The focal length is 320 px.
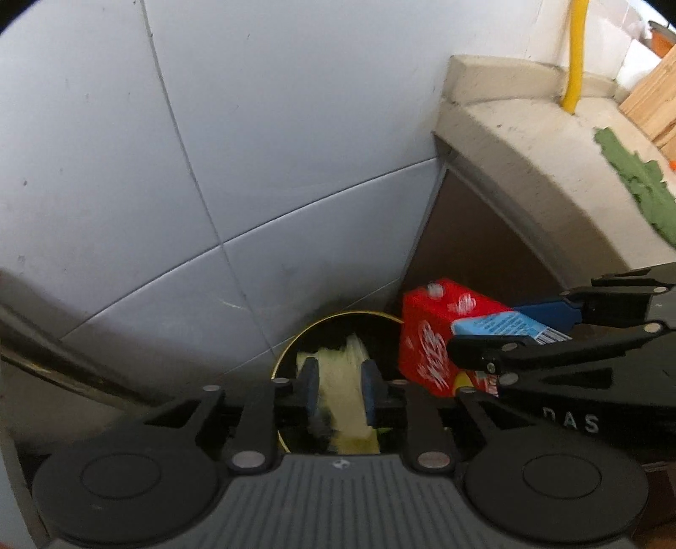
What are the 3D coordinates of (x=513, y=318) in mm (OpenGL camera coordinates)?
(90, -13, -146)

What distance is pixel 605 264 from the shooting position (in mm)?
157

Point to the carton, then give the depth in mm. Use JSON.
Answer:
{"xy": [427, 338], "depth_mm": 171}

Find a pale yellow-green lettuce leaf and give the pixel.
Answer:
(340,380)

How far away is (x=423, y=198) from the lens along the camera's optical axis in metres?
0.331

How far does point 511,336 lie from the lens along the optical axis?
0.120 meters

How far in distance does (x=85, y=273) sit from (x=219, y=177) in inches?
4.47

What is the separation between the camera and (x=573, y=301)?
0.129 metres

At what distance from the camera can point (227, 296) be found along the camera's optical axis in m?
0.279

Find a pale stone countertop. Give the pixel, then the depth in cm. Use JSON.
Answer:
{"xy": [528, 139], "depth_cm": 19.4}

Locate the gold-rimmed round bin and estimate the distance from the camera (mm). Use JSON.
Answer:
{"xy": [338, 315], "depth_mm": 410}

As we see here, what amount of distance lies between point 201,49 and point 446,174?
256mm

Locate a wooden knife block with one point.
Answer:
[651,101]

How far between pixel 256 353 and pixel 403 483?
0.383m

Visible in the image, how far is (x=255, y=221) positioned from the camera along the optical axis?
8.91 inches

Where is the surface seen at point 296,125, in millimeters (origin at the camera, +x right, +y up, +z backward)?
(-28, 106, -177)

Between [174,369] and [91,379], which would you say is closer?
[91,379]

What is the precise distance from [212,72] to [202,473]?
0.165 meters

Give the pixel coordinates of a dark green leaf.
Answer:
(634, 178)

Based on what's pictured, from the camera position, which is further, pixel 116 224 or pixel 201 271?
pixel 201 271

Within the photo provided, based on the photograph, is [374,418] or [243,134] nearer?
[374,418]

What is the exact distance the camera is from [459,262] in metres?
0.347

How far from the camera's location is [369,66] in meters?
0.163
